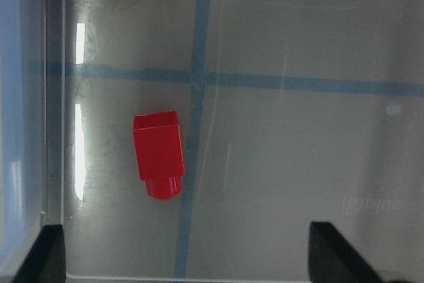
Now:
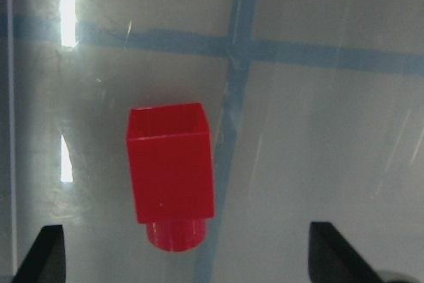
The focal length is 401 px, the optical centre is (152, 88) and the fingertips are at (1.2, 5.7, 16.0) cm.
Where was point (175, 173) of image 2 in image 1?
[160, 149]
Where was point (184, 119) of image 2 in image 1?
[165, 119]
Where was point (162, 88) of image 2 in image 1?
[153, 103]
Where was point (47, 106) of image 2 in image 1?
[84, 116]
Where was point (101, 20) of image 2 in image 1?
[116, 64]
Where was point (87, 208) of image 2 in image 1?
[109, 180]
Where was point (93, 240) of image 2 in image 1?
[113, 202]
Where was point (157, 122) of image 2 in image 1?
[150, 121]
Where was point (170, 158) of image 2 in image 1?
[157, 140]
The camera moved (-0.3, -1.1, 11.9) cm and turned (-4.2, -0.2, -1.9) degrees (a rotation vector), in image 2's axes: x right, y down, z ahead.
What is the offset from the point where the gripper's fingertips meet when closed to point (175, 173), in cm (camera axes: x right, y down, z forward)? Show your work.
Same point in image 1: (160, 149)
Lens distortion: small
Without the rotation = (160, 149) rotated by (4.2, 0.2, 1.9) degrees = (160, 119)
Disparity in y = 119 − 173 = -54 px
Pixels from centre = 119 − 88 = 31 px
Depth = (focal length × move down − pixels from centre × move ahead) ÷ disparity = (401 × (-1.1) − 31 × 11.9) ÷ (-54) = (-441.1 − 368.9) ÷ (-54) = -810 ÷ (-54) = 15.0 cm
Right of the camera = (x − centre x) × depth ÷ focal length = (175 − 152) × 15.0 ÷ 401 = 0.9 cm
Down from the camera = (y − centre y) × depth ÷ focal length = (173 − 88) × 15.0 ÷ 401 = 3.2 cm
Offset = (right, down, depth) − fingertips = (0.9, 3.2, 15.0) − (1.2, 5.7, 16.0) = (-0.3, -2.5, -1.0) cm
Is that point where the fingertips would close? no
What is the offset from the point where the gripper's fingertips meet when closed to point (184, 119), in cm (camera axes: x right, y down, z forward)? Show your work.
Same point in image 1: (165, 119)
Lens distortion: small
Without the rotation = (165, 119) rotated by (4.2, 0.2, 1.9) degrees = (166, 90)
Disparity in y = 90 − 119 = -29 px
Pixels from centre = 90 − 88 = 2 px
Depth = (focal length × move down − pixels from centre × move ahead) ÷ disparity = (401 × (-1.1) − 2 × 11.9) ÷ (-29) = (-441.1 − 23.8) ÷ (-29) = -464.9 ÷ (-29) = 16.0 cm
Right of the camera = (x − centre x) × depth ÷ focal length = (184 − 152) × 16.0 ÷ 401 = 1.3 cm
Down from the camera = (y − centre y) × depth ÷ focal length = (119 − 88) × 16.0 ÷ 401 = 1.2 cm
Offset = (right, down, depth) − fingertips = (1.3, 1.2, 16.0) − (1.2, 5.7, 16.0) = (0.1, -4.5, 0.0) cm
Is that point where the fingertips would close? no
